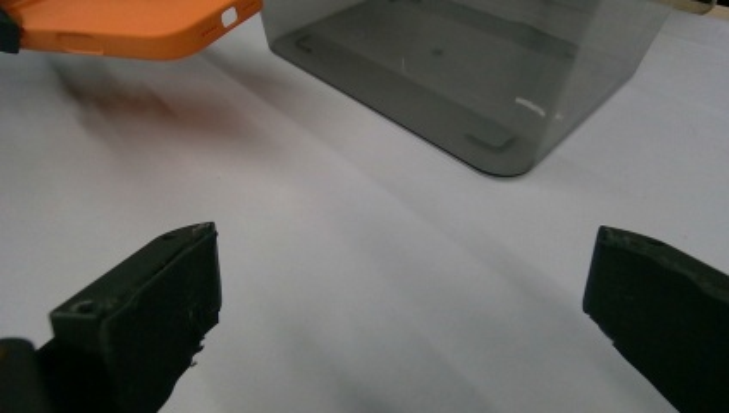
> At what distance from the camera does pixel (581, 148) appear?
about 8.0 in
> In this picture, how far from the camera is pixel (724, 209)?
about 6.8 in
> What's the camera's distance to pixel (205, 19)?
about 6.3 in
